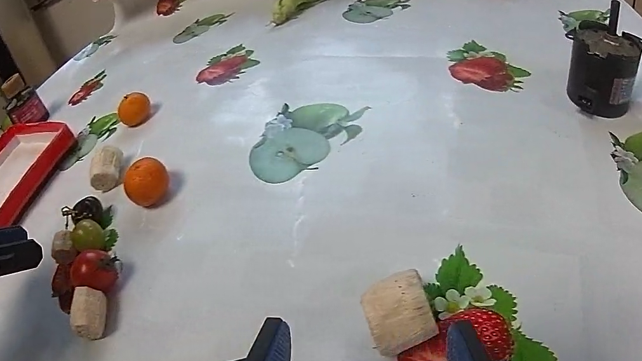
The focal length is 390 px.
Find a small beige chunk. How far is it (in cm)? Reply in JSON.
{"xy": [395, 307], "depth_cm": 16.0}
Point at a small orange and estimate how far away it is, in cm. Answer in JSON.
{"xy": [145, 181], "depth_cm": 24.5}
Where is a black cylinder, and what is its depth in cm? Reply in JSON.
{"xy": [601, 77], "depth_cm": 24.2}
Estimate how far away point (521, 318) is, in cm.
17.9
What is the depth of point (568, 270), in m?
0.192
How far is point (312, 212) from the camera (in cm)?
23.8
